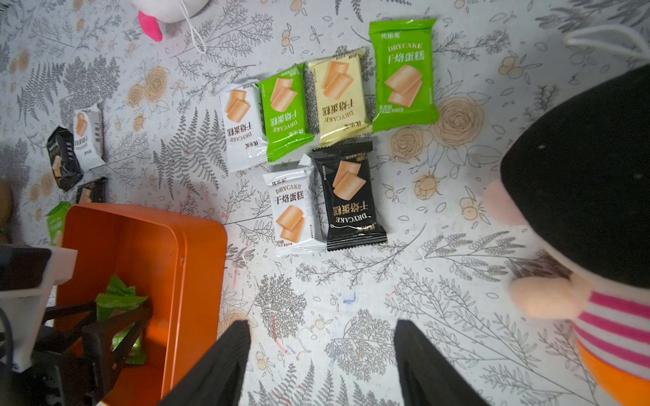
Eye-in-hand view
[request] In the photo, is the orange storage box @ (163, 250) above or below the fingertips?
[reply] above
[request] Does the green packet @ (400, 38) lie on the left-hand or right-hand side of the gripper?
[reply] right
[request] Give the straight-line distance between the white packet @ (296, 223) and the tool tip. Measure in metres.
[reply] about 0.126 m
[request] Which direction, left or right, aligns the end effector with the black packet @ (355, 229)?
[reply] right
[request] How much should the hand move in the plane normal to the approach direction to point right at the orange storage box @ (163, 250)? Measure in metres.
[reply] left 0.202 m, down 0.090 m
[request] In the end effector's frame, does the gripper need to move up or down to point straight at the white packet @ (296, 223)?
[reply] down
